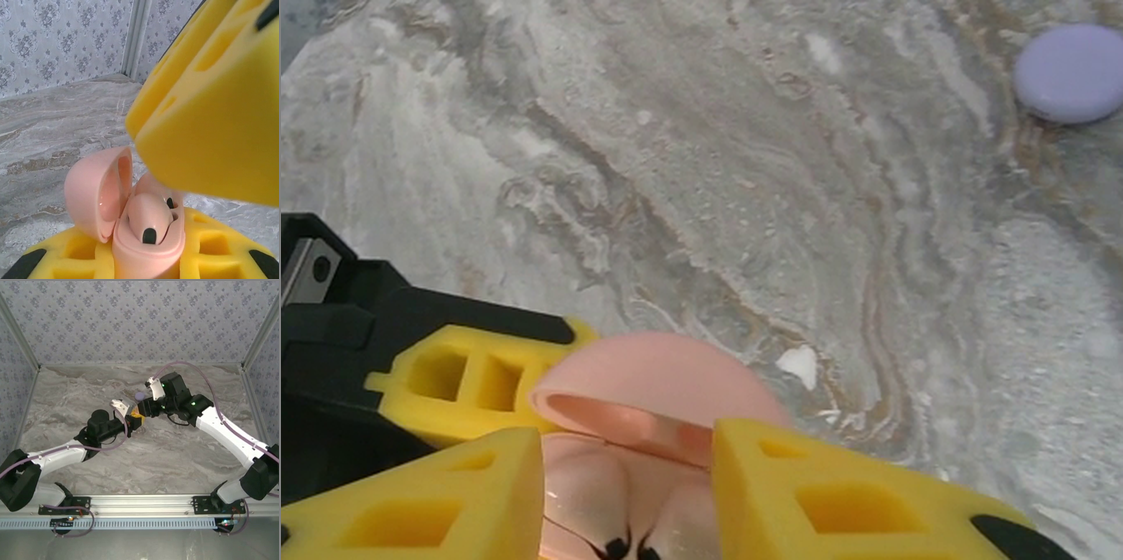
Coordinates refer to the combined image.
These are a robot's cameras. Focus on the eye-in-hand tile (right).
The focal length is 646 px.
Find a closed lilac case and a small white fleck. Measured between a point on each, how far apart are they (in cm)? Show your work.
Closed lilac case: at (1076, 72), depth ≈ 29.9 cm
Small white fleck: at (797, 364), depth ≈ 32.2 cm
Gap across the image ≈ 18.9 cm
Depth gap = 32.2 - 29.9 = 2.3 cm
Distance = √(gap across the image² + depth gap²) = √(18.9² + 2.3²) = 19.0 cm
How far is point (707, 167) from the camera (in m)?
0.381
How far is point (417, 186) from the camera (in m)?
0.472
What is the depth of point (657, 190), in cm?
38.9
